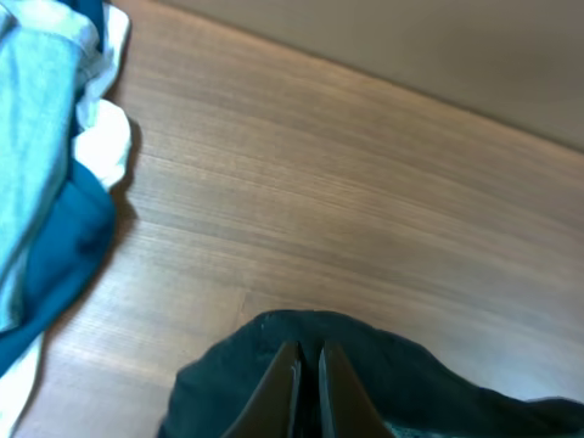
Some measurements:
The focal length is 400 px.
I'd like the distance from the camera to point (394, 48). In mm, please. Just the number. 413
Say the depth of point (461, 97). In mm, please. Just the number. 460
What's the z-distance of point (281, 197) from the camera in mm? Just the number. 420
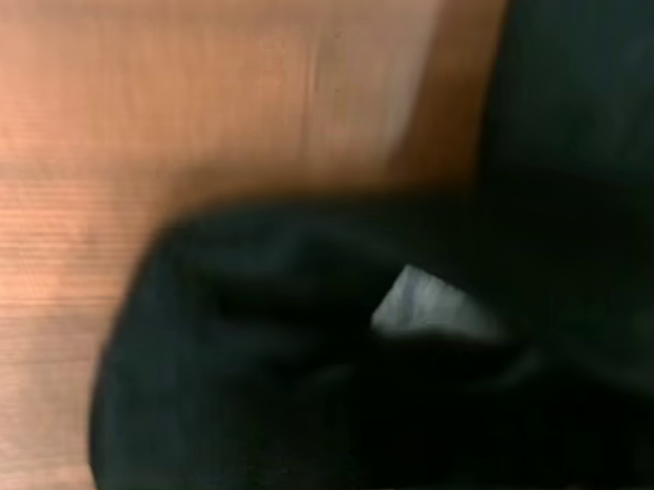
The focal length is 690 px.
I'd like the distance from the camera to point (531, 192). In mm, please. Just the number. 285
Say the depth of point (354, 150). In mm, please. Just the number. 264
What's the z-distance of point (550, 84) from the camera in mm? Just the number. 280
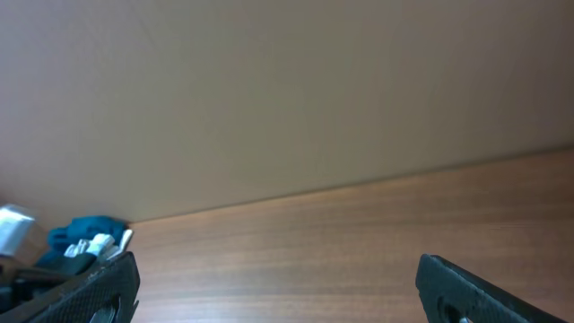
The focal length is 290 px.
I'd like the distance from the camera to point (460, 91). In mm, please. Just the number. 442
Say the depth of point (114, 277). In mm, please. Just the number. 80
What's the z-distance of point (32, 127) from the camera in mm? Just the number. 630
